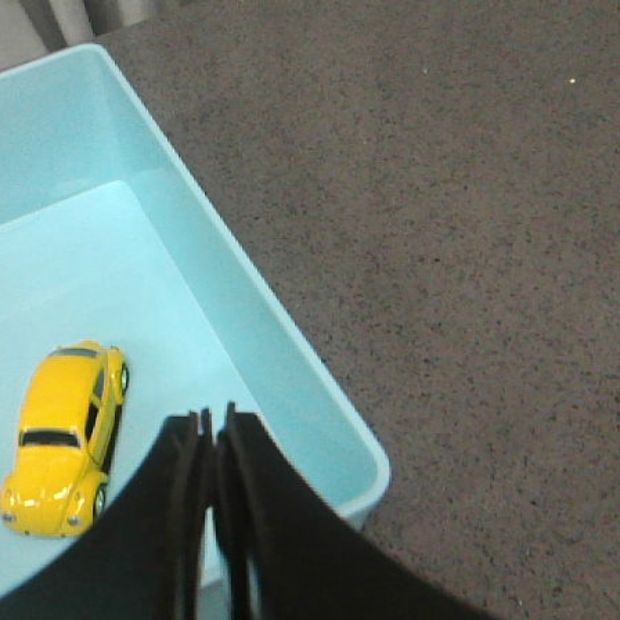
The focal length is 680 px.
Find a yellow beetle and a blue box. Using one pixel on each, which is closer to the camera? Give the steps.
Yellow beetle: pixel (53, 490), depth ≈ 31.3 cm
Blue box: pixel (13, 215), depth ≈ 46.1 cm
Compare the depths: 31.3 < 46.1
Closer: yellow beetle
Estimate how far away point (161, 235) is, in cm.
43.2
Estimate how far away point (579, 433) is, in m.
0.325
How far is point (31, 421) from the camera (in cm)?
32.2
